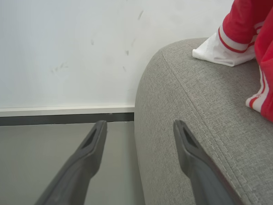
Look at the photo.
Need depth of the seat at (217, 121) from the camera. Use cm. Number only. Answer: 14.7
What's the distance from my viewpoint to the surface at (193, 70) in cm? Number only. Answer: 21.8
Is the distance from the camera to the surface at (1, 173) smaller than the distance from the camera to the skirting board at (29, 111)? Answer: yes
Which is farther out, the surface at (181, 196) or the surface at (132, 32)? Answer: surface at (132, 32)
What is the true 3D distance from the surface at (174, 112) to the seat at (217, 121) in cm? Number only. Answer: 5.6
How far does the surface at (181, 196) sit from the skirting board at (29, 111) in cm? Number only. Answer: 54.2
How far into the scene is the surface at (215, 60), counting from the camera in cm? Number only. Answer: 21.2
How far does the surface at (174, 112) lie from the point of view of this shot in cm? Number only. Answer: 19.4
